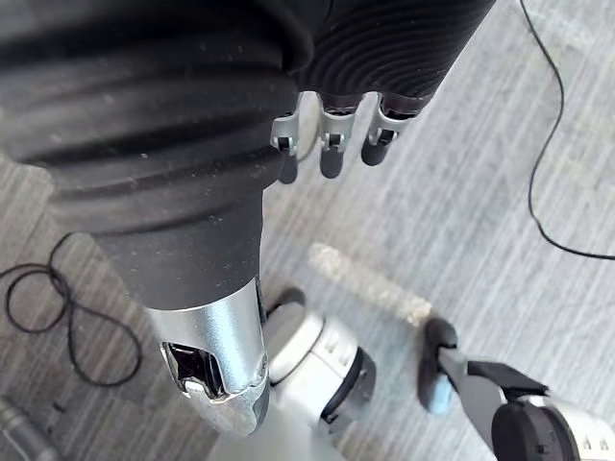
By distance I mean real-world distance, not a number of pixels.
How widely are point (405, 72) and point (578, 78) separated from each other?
2.910 ft

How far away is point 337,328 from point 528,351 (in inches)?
23.70

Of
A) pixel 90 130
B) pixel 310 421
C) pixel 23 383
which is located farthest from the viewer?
pixel 23 383

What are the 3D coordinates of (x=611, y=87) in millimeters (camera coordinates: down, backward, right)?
(-352, -652, 720)

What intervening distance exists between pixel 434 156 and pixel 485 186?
12.9 cm

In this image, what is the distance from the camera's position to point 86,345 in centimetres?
56.6

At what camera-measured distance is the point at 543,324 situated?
0.632 meters

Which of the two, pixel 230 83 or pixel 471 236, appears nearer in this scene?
pixel 230 83

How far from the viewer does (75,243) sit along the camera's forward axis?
22.38 inches

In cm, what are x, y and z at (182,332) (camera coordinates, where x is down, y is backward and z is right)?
(2.1, -6.6, -2.7)

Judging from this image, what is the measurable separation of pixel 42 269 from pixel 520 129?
1.025 meters

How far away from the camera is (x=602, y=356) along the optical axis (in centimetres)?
64.1

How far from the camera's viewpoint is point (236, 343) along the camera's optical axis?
7.2cm

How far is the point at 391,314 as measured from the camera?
0.610 metres

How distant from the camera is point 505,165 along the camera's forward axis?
63.1 cm

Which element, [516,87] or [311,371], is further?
[516,87]

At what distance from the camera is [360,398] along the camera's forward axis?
0.253 meters

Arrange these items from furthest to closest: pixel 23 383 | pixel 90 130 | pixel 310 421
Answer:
1. pixel 23 383
2. pixel 310 421
3. pixel 90 130

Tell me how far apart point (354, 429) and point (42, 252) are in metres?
0.713

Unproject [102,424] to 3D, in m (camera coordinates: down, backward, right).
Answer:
(0.359, -0.565, -0.385)

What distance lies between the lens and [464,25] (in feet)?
0.215

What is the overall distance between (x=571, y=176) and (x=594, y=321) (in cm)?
32.8

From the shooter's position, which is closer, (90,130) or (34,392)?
(90,130)
